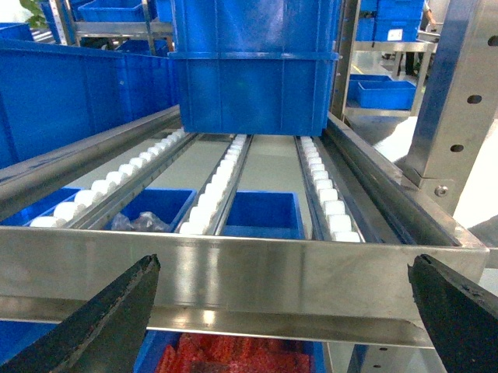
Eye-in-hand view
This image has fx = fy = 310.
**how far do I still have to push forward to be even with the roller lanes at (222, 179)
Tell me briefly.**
32.7 centimeters from the fingertips.

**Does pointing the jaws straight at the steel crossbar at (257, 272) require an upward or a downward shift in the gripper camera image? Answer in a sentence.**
That's a move down.

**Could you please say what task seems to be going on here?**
Reaching toward a roller rack

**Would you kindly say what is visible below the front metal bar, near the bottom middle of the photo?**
A red, textured item is below the front metal bar.

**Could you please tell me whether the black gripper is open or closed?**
Open

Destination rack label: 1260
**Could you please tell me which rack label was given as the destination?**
1260

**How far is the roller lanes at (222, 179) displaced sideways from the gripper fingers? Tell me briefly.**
Just about 6.1 centimeters to the left.

